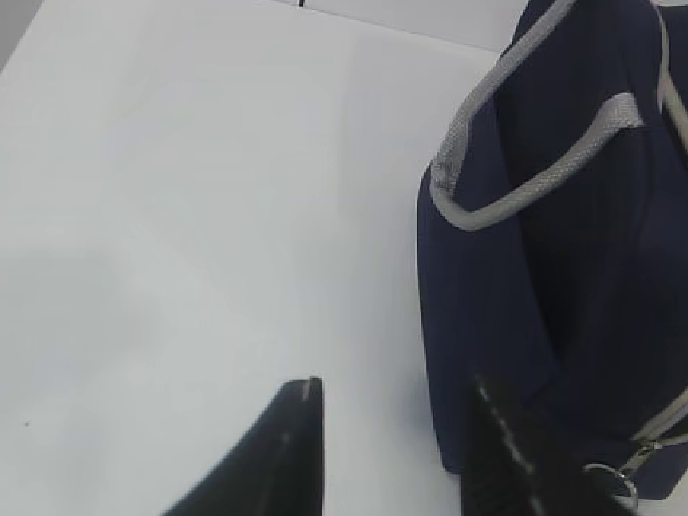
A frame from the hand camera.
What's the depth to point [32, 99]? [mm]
Roughly 492mm from the viewpoint.

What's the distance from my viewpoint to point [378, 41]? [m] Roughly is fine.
0.63m from the camera.

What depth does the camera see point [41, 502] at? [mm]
The camera is 334mm from point [41, 502].

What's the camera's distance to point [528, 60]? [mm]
Roughly 376mm from the viewpoint.

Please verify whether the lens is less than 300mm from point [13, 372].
No

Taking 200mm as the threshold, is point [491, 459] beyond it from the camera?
No

